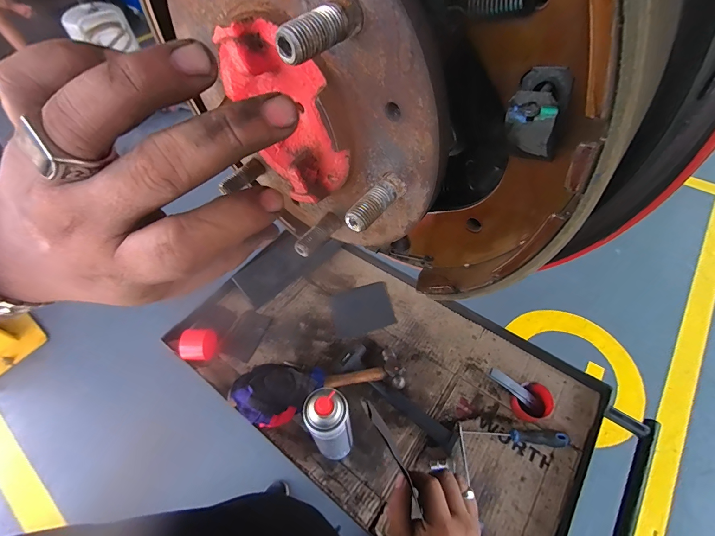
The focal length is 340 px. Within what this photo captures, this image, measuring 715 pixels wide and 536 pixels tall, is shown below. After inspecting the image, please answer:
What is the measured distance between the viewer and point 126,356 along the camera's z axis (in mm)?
1743

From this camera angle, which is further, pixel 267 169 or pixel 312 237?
pixel 267 169

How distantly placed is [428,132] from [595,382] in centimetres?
73.2

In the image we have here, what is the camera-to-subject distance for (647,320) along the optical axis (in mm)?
1683

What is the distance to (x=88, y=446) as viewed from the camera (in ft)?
5.099

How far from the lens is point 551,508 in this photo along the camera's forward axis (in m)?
0.563

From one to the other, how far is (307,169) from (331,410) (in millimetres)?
386

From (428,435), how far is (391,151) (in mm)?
616

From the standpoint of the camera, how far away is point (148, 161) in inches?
4.41

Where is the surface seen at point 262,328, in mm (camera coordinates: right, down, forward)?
(-213, 137, 771)

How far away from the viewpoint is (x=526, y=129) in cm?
13.5

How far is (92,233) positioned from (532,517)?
71.1 cm

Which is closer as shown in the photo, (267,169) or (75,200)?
(75,200)

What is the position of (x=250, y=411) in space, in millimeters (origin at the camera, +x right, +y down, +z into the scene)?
(-193, 260, 619)

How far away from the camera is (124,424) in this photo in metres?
1.633

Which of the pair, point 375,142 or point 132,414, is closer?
point 375,142

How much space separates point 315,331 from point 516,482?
0.476 meters

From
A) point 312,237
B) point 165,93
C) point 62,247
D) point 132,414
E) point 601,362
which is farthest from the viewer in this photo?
point 132,414

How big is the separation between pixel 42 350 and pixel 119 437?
0.565m

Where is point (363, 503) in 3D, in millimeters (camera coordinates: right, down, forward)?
(9, 398, 579)

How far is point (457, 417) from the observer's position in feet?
2.156

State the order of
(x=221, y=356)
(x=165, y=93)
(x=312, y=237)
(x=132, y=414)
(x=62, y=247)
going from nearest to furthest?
1. (x=165, y=93)
2. (x=62, y=247)
3. (x=312, y=237)
4. (x=221, y=356)
5. (x=132, y=414)

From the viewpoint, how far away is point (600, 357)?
146.9 centimetres
